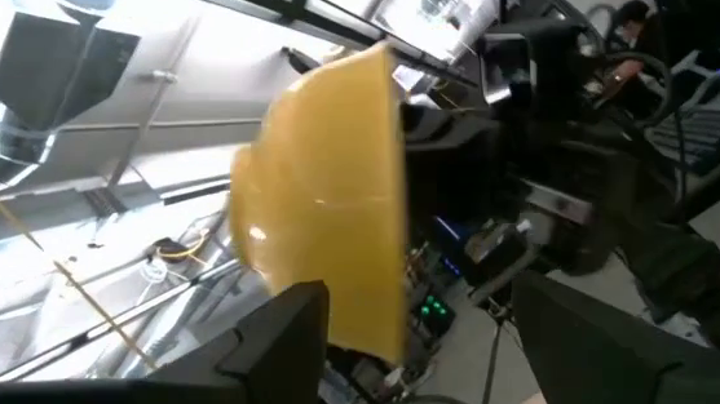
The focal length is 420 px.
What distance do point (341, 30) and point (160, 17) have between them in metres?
1.068

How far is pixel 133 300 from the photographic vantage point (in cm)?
420.7

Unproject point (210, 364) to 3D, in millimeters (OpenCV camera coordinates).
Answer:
(-22, 24, 62)

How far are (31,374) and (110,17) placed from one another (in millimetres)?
2622

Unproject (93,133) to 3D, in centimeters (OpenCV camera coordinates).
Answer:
(-173.8, -44.6, 280.1)

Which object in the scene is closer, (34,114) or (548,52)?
(548,52)

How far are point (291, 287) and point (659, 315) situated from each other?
62.1 cm

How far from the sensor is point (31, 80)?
173.6 centimetres

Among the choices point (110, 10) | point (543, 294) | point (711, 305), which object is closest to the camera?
point (543, 294)

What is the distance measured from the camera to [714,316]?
0.448 m

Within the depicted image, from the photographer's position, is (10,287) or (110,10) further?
(10,287)

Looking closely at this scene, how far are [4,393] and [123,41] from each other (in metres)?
2.211

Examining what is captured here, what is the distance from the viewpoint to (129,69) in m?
2.649

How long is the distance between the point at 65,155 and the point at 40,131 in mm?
914

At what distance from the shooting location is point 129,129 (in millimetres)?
3021

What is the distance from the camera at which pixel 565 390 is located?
7.8 centimetres

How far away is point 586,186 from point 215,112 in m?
3.731

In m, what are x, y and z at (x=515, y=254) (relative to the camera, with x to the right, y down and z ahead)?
(0.346, 0.118, 0.915)

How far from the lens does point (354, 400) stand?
183.35 inches

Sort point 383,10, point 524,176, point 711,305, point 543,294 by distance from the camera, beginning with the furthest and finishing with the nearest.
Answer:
point 383,10 > point 711,305 > point 524,176 > point 543,294

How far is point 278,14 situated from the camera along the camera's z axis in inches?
81.81

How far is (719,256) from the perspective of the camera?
431 millimetres

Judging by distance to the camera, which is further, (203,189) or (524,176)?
(203,189)
